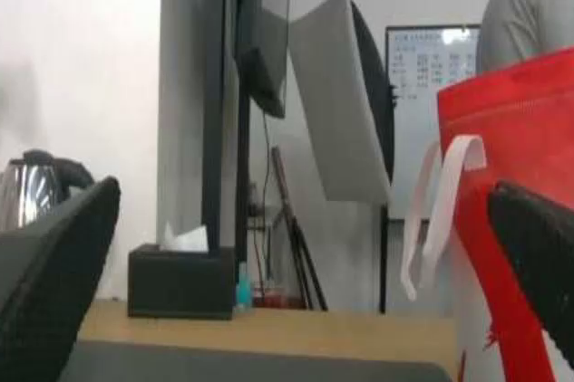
### Give me a length estimate for the black tissue box located at (172, 285).
1. 35.0 centimetres 2. 61.2 centimetres 3. 107.1 centimetres 4. 20.0 centimetres
4

### How much is the distance from the metal kettle located at (36, 181) to the black tissue box located at (172, 285)?
1. 30.6 centimetres 2. 12.3 centimetres 3. 19.4 centimetres 4. 7.8 centimetres
1

### distance from camera to the metal kettle located at (36, 181)?
1. 60.8 centimetres 2. 30.7 centimetres 3. 85.6 centimetres 4. 43.2 centimetres
3

